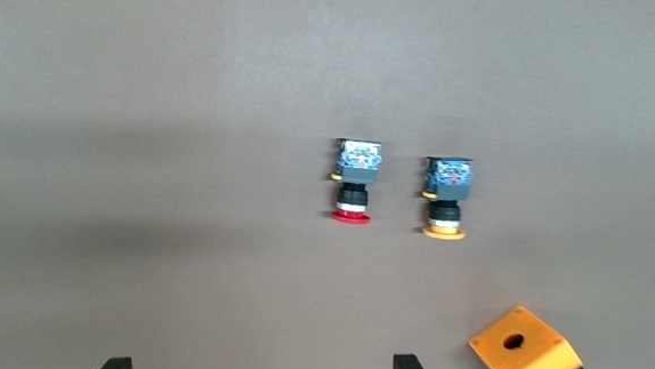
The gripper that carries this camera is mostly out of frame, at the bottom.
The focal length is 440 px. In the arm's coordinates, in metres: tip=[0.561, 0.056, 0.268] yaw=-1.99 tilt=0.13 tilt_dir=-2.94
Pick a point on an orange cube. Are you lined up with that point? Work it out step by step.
Orange cube: pixel (526, 351)
Spot straight below the gripper: (257, 203)
Offset right in the picture ≈ 0.259 m
Offset up in the picture ≈ -0.145 m
Picture right, in the arm's axes = (cos(yaw), sin(yaw)) = (cos(-1.99), sin(-1.99)) = (-0.407, -0.913)
Picture up, in the arm's axes = (-sin(yaw), cos(yaw)) = (0.913, -0.407)
Move = offset right · picture right + offset up · picture up = 0.259 · (-0.407, -0.913) + (-0.145) · (0.913, -0.407) = (-0.238, -0.177) m
New position = tip + move = (0.561, 0.056) + (-0.238, -0.177) = (0.323, -0.121) m
Length of the move = √((-0.238)² + (-0.177)²) = 0.297 m
Lined up (within 0.02 m)? 0.297 ≥ 0.02, so no
